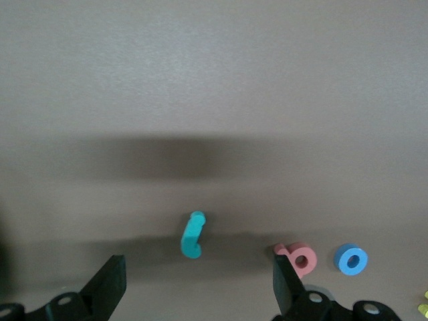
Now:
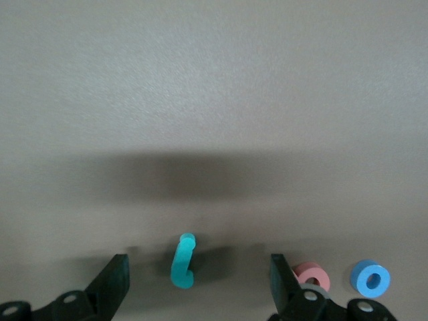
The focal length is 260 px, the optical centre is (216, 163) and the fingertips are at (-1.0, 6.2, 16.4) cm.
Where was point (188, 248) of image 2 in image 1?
[197, 224]
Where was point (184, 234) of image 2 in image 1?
[194, 212]
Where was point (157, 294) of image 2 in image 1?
[167, 262]
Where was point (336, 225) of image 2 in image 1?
[326, 212]
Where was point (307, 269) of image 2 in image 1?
[298, 248]
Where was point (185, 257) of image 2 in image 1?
[195, 232]
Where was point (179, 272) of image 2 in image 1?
[188, 245]
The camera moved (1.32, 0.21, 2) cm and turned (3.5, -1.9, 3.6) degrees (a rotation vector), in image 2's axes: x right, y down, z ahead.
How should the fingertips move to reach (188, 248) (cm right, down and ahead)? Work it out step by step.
Match in image 1: (197, 224)
Lens distortion: small
Without the rotation = (197, 224) rotated by (-3.5, 1.9, -3.6) degrees = (210, 242)
Disparity in x = 210 − 188 = 22 px
Pixels from centre = 210 − 216 = -6 px
Depth = (focal length × move right − pixels from centre × move ahead) / disparity = (260 × 1.32 − (-6) × 2) / 22 = (343.2 − (-12)) / 22 = 355.2 / 22 = 16.1 cm
Right of the camera = (x − centre x) × depth / focal length = (188 − 216) × 16.1 / 260 = -1.7 cm
Down from the camera = (y − centre y) × depth / focal length = (248 − 163) × 16.1 / 260 = 5.3 cm
Offset = (right, down, depth) − fingertips = (-1.7, 5.3, 16.1) − (-1.0, 6.2, 16.4) = (-0.7, -0.9, -0.3) cm
Between the fingers? maybe
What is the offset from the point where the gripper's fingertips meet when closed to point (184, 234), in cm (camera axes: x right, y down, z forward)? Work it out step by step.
Match in image 1: (194, 212)
Lens distortion: small
Without the rotation = (194, 212) rotated by (-3.5, 1.9, -3.6) degrees = (206, 230)
Disparity in x = 206 − 184 = 22 px
Pixels from centre = 206 − 216 = -10 px
Depth = (focal length × move right − pixels from centre × move ahead) / disparity = (260 × 1.32 − (-10) × 2) / 22 = (343.2 − (-20)) / 22 = 363.2 / 22 = 16.5 cm
Right of the camera = (x − centre x) × depth / focal length = (184 − 216) × 16.5 / 260 = -2.0 cm
Down from the camera = (y − centre y) × depth / focal length = (234 − 163) × 16.5 / 260 = 4.5 cm
Offset = (right, down, depth) − fingertips = (-2.0, 4.5, 16.5) − (-1.0, 6.2, 16.4) = (-1.0, -1.7, 0.1) cm
Between the fingers? maybe
